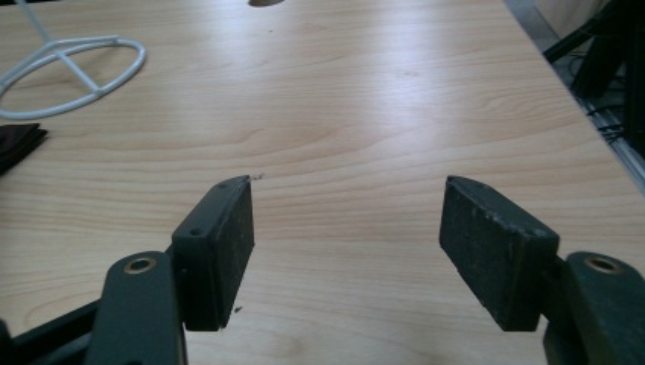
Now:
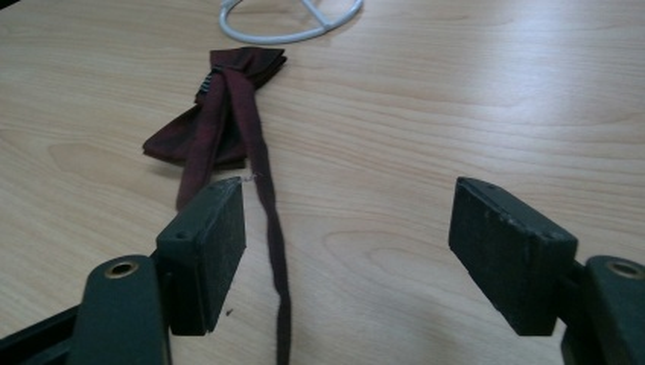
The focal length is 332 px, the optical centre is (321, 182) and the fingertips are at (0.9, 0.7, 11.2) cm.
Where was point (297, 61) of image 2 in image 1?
[61, 131]
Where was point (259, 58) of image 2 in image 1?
[12, 136]
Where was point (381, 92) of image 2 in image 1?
[133, 149]
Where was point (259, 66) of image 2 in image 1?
[9, 144]
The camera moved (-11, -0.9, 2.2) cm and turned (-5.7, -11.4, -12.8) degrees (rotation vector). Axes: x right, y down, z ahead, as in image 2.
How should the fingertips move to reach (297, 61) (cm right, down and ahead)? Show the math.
In image 1: (61, 131)
Lens distortion: small
With the camera's turn undone = (61, 131) rotated by (5.7, 11.4, 12.8) degrees = (167, 60)
Disparity in x = 167 - 297 = -130 px
Pixels from centre = 167 - 321 = -154 px
Depth = (focal length · move right - pixels from centre · move ahead) / disparity = (332 · (-11) - (-154) · 2.2) / (-130) = (-3652 - (-338.8)) / (-130) = -3313.2 / (-130) = 25.5 cm
Right of the camera = (x - centre x) · depth / focal length = (297 - 321) · 25.5 / 332 = -1.8 cm
Down from the camera = (y - centre y) · depth / focal length = (61 - 182) · 25.5 / 332 = -9.3 cm
Offset = (right, down, depth) - fingertips = (-1.8, -9.3, 25.5) - (0.9, 0.7, 11.2) = (-2.7, -10.0, 14.3) cm
Is that point where the fingertips would close? no
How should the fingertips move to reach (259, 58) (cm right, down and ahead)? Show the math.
In image 1: (12, 136)
Lens distortion: small
With the camera's turn undone = (12, 136) rotated by (5.7, 11.4, 12.8) degrees = (129, 58)
Disparity in x = 129 - 259 = -130 px
Pixels from centre = 129 - 321 = -192 px
Depth = (focal length · move right - pixels from centre · move ahead) / disparity = (332 · (-11) - (-192) · 2.2) / (-130) = (-3652 - (-422.4)) / (-130) = -3229.6 / (-130) = 24.8 cm
Right of the camera = (x - centre x) · depth / focal length = (259 - 321) · 24.8 / 332 = -4.6 cm
Down from the camera = (y - centre y) · depth / focal length = (58 - 182) · 24.8 / 332 = -9.3 cm
Offset = (right, down, depth) - fingertips = (-4.6, -9.3, 24.8) - (0.9, 0.7, 11.2) = (-5.5, -10.0, 13.6) cm
Is that point where the fingertips would close? no
